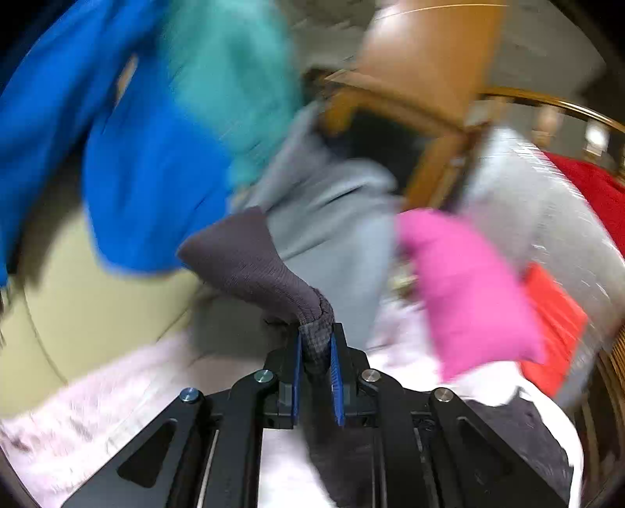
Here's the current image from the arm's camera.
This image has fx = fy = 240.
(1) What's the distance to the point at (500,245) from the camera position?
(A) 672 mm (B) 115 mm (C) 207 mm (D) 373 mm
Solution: (A) 672 mm
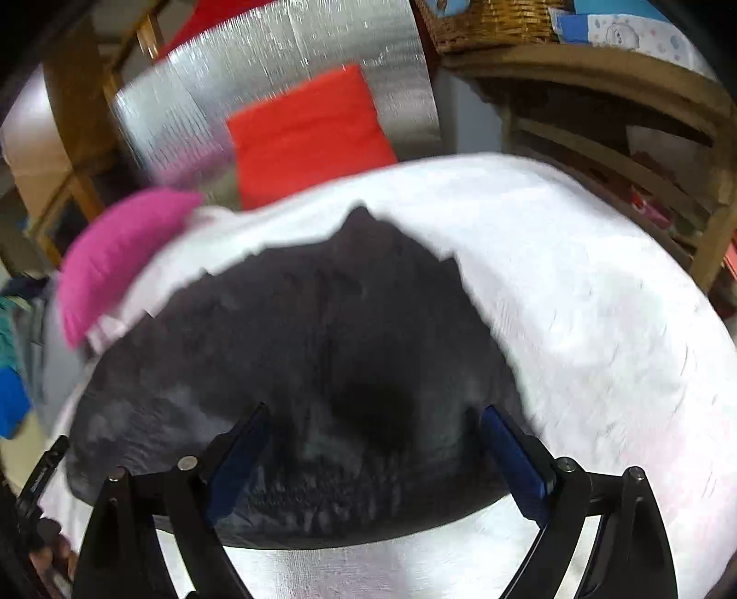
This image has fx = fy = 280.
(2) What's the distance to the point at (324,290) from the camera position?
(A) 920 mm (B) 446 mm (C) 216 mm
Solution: (C) 216 mm
